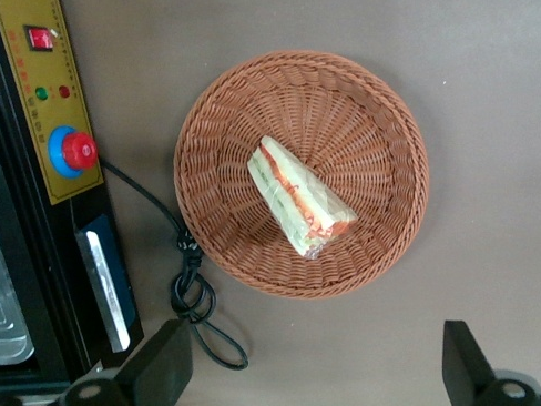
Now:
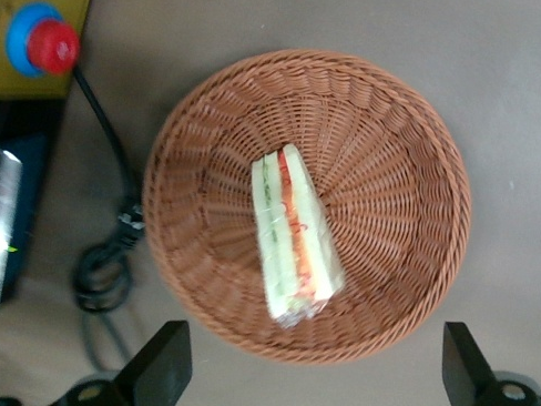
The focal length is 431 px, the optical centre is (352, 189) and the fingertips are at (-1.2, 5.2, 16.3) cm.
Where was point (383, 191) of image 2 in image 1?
[348, 136]
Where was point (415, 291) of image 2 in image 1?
[408, 197]
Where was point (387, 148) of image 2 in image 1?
[335, 103]
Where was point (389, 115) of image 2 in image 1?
[322, 80]
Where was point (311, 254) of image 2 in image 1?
[308, 202]
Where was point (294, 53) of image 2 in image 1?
[231, 71]
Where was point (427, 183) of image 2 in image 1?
[377, 114]
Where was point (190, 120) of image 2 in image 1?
[188, 154]
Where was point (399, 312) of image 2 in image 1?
[404, 218]
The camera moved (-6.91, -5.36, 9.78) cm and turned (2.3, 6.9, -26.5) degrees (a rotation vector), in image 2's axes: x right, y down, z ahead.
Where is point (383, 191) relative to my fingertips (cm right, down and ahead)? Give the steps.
In image 1: (348, 136)
Lens distortion: small
Corrected for the turn = (348, 136) rotated by (-2.3, -6.9, 26.5) degrees = (318, 145)
Shift in x = 318 − 383 = -65 px
Pixels from centre = 318 − 352 = -34 px
Depth = (focal length × move right − pixels from centre × move ahead) ÷ shift = (431 × (-6.91) − (-34) × 9.78) ÷ (-65) = (-2978.21 − (-332.52)) ÷ (-65) = -2645.69 ÷ (-65) = 40.7 cm
Right of the camera = (x − centre x) × depth ÷ focal length = (383 − 352) × 40.7 ÷ 431 = 2.9 cm
Down from the camera = (y − centre y) × depth ÷ focal length = (191 − 189) × 40.7 ÷ 431 = 0.2 cm
From the fingertips = (right, down, depth) − fingertips = (2.9, 0.2, 40.7) − (-1.2, 5.2, 16.3) = (4.1, -5.0, 24.4) cm
Would closing now pinch that exact spot? no
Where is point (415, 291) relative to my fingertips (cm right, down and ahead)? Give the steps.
In image 1: (408, 197)
Lens distortion: small
Corrected for the turn = (408, 197) rotated by (-2.3, -6.9, 26.5) degrees = (344, 226)
Shift in x = 344 − 415 = -71 px
Pixels from centre = 344 − 352 = -8 px
Depth = (focal length × move right − pixels from centre × move ahead) ÷ shift = (431 × (-6.91) − (-8) × 9.78) ÷ (-71) = (-2978.21 − (-78.24)) ÷ (-71) = -2899.97 ÷ (-71) = 40.8 cm
Right of the camera = (x − centre x) × depth ÷ focal length = (415 − 352) × 40.8 ÷ 431 = 6.0 cm
Down from the camera = (y − centre y) × depth ÷ focal length = (291 − 189) × 40.8 ÷ 431 = 9.7 cm
From the fingertips = (right, down, depth) − fingertips = (6.0, 9.7, 40.8) − (-1.2, 5.2, 16.3) = (7.2, 4.5, 24.5) cm
Would closing now pinch that exact spot? no
